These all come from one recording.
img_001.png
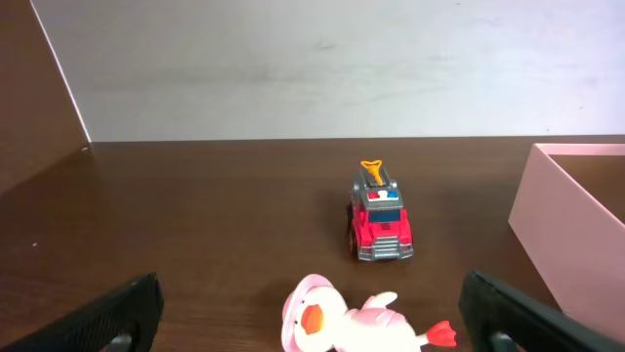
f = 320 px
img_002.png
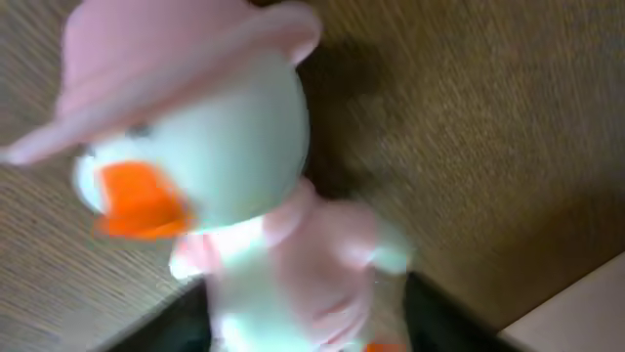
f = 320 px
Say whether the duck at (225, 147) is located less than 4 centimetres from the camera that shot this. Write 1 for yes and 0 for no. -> 0
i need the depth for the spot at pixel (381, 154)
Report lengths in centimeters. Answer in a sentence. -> The estimated depth of the spot at pixel (381, 154) from the camera is 12.1 centimetres.
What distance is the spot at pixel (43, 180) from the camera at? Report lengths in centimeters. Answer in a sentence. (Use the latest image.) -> The photo places the spot at pixel (43, 180) at a depth of 9.7 centimetres.
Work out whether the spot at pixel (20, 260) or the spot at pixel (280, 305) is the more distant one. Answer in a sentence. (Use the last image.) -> Between the spot at pixel (20, 260) and the spot at pixel (280, 305), the object deeper in the scene is the spot at pixel (20, 260).
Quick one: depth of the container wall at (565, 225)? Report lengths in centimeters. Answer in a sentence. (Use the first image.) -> Measured from the camera, the container wall at (565, 225) is 26.1 centimetres away.
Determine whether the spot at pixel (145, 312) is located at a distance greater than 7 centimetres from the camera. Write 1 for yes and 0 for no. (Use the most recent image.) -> 1
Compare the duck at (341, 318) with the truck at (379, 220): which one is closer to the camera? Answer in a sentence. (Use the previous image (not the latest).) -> Looking at the duck at (341, 318) and the truck at (379, 220), the camera sits closer to the duck.
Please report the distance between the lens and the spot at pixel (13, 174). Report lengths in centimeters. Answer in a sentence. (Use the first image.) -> The spot at pixel (13, 174) appears at a camera distance of 53.4 centimetres.
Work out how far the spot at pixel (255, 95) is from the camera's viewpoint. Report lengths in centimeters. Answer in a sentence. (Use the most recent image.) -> The spot at pixel (255, 95) is at a depth of 6.5 centimetres.
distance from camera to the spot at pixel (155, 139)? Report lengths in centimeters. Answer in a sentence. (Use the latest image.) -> The camera sees the spot at pixel (155, 139) at a depth of 6.1 centimetres.
